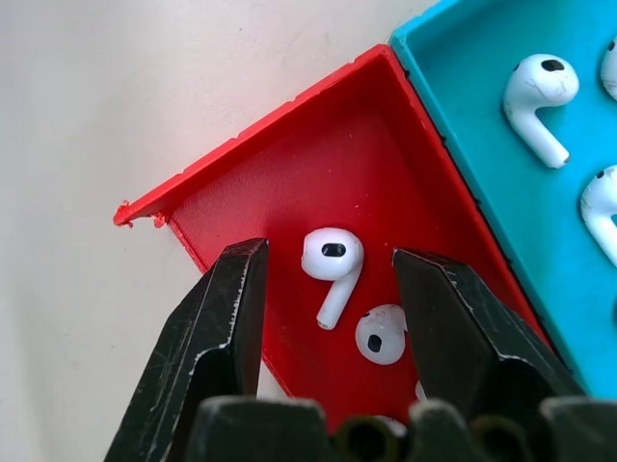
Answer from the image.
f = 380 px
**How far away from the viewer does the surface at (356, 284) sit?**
11.1 centimeters.

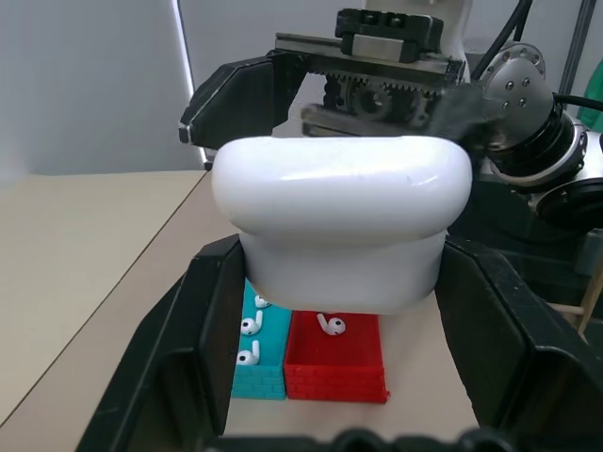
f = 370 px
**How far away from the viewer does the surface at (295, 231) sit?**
7.8 centimeters.

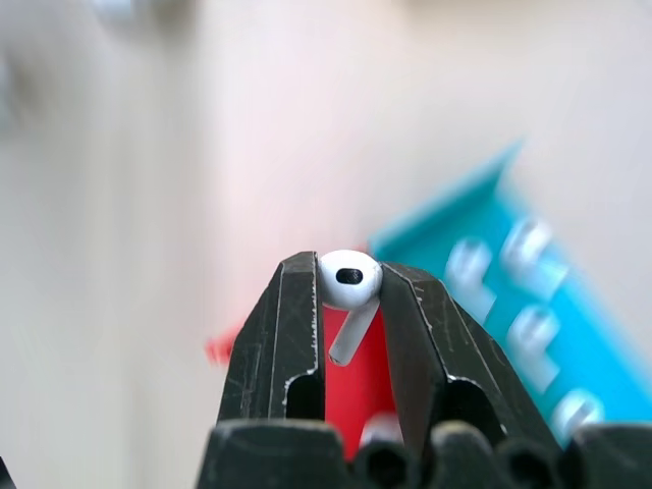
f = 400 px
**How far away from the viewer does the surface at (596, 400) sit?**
15.2 centimeters.

